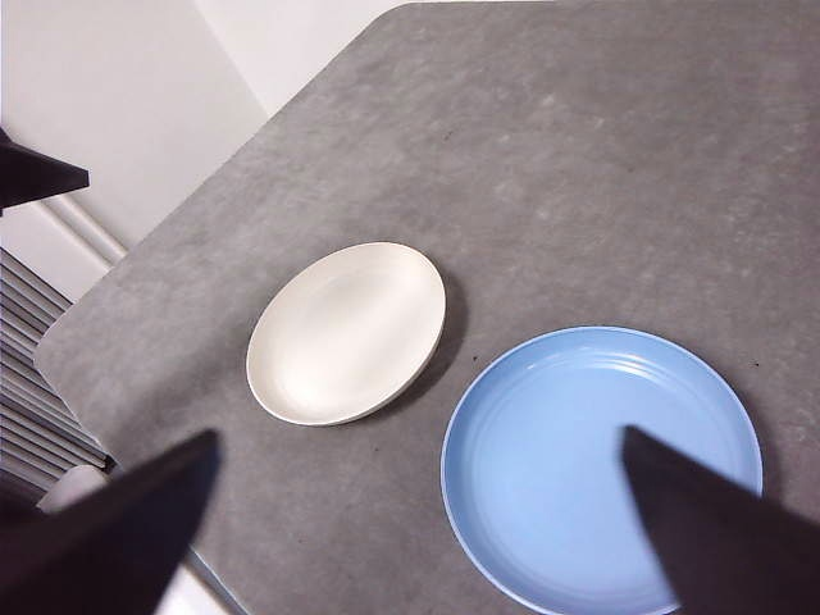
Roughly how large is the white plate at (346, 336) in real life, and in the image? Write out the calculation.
Physical span ≈ 19.6 cm
Edges: (270, 411), (425, 257)
Apparent span = √((425 − 270)² + (411 − 257)²) = 218 px
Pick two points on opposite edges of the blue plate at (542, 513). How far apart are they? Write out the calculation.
Physical span ≈ 19.7 cm
Edges: (503, 591), (681, 348)
Apparent span = √((681 − 503)² + (591 − 348)²) = 301 px
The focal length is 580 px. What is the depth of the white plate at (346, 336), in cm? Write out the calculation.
Depth = focal length × physical span / apparent span = 580 × 19.6 / 218 = 52.1 cm
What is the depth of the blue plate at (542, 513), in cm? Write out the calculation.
Depth = focal length × physical span / apparent span = 580 × 19.7 / 301 = 38.0 cm
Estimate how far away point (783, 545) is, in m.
0.08
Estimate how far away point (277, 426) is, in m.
0.52
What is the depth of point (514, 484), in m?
0.40
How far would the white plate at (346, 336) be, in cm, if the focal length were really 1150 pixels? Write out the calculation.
Depth = focal length × physical span / apparent span = 1150 × 19.6 / 218 = 103.4 cm
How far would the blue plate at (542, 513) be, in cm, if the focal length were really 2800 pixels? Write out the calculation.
Depth = focal length × physical span / apparent span = 2800 × 19.7 / 301 = 183.3 cm
